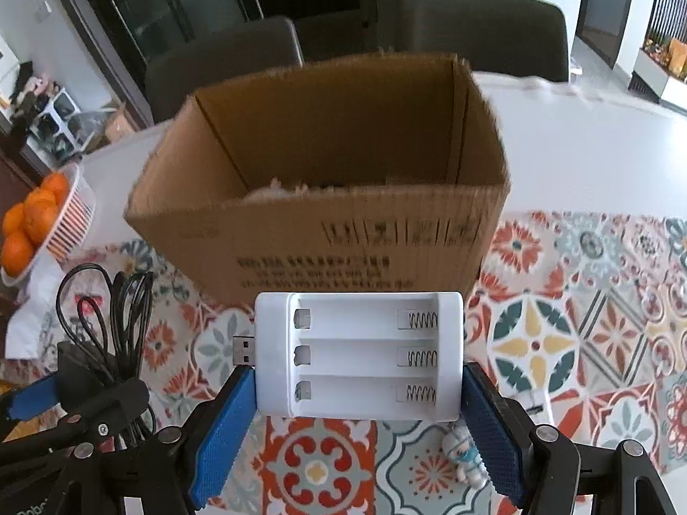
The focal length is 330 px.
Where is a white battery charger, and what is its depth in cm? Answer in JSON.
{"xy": [358, 355], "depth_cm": 11.4}
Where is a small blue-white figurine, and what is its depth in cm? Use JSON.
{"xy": [462, 453], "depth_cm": 19.8}
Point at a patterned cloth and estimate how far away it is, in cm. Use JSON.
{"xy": [591, 331], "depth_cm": 24.0}
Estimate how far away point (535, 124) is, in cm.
36.3
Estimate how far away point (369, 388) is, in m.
0.112
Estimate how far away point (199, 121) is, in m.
0.246
